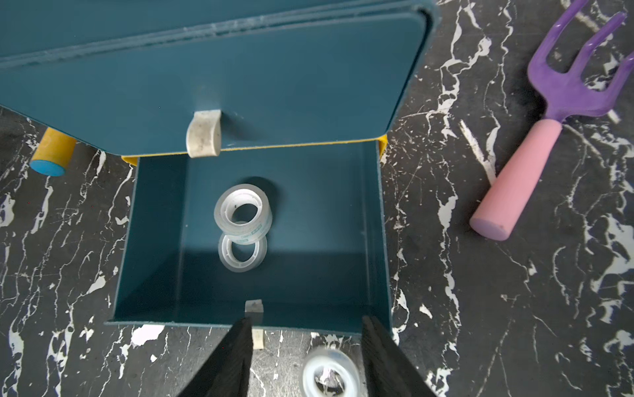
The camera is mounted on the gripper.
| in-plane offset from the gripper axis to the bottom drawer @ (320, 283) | Right 1.0 centimeters and down 5.8 centimeters |
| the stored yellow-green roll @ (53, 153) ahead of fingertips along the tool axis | 16.2 centimeters |
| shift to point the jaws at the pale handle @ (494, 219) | Right 13.7 centimeters and up 0.3 centimeters |
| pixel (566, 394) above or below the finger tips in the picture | Below |
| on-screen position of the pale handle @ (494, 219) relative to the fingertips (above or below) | Above |
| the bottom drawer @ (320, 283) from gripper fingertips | 10.0 centimeters |
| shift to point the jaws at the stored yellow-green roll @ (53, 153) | Left 26.6 centimeters and up 2.7 centimeters |
